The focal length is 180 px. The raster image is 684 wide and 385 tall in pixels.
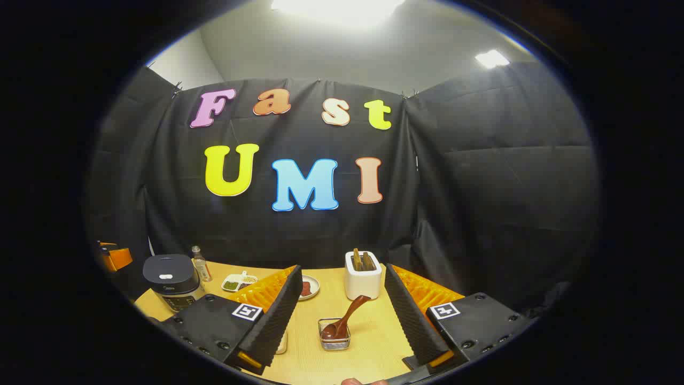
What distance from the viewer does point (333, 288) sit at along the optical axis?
2.048ft

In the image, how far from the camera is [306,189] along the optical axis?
34.95 inches

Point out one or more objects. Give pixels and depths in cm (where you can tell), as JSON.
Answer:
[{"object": "light wooden table", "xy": [374, 337]}, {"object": "dark wooden spoon", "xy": [344, 318]}, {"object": "plate", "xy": [313, 287], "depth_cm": 61.1}, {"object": "white chopstick holder", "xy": [363, 282], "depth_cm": 51.6}, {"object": "closed rice cooker", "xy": [172, 282]}, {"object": "divided dish", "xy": [239, 282], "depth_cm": 56.4}]

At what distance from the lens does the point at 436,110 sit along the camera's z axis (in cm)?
86.0

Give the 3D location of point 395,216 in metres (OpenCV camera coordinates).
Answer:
(0.337, 0.142, 1.046)

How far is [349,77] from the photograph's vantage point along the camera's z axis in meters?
1.048

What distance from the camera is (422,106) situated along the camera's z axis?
3.190ft

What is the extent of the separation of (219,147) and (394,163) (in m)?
1.078

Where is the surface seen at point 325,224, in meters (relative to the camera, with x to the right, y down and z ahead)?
(-0.093, 0.168, 0.918)

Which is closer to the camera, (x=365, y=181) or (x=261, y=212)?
(x=261, y=212)

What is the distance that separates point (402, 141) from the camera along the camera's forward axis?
107.8 cm

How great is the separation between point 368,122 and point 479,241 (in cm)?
104.4

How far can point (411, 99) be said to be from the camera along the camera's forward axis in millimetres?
1072

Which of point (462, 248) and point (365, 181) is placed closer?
point (462, 248)

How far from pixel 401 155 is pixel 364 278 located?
2.923 feet

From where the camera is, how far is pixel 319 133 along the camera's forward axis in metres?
0.921

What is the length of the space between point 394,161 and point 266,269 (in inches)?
41.51
